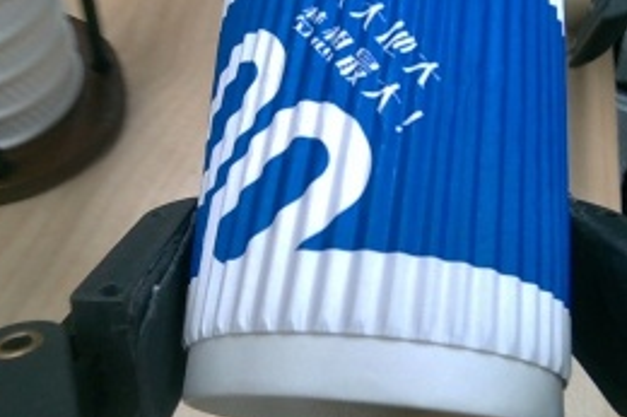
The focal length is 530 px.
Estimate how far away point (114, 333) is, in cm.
6.5
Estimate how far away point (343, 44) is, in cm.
7.1
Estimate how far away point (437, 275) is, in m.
0.06
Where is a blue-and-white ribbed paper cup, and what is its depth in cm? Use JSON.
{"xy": [379, 314], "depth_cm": 6.0}
